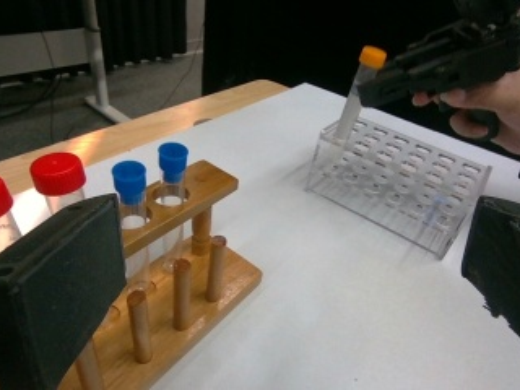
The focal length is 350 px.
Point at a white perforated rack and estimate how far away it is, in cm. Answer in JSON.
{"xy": [405, 182], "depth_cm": 32.3}
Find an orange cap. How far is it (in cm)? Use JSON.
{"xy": [372, 56], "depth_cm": 30.3}
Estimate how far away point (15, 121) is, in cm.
161.8
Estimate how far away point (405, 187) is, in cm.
32.7
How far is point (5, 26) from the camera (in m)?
1.648
